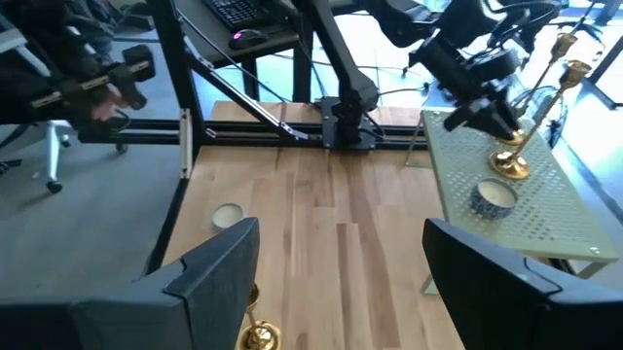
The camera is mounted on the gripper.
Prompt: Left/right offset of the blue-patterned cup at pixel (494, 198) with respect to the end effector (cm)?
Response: 25.0 cm right.

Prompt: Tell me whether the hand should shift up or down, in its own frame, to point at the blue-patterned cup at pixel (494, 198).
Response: Down.

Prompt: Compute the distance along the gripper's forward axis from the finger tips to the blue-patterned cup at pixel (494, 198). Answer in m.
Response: About 0.329 m.

